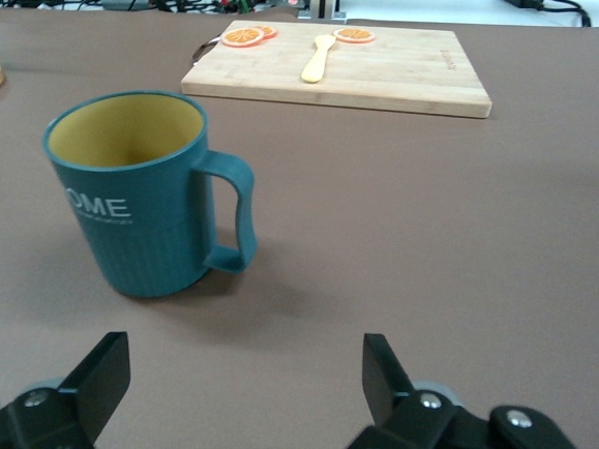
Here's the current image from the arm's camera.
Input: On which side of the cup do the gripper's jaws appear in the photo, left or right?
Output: right
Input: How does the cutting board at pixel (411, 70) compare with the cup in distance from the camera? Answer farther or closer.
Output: farther
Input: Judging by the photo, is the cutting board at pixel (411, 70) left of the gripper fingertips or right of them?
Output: right
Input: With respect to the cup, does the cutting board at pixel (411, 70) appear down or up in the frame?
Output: up
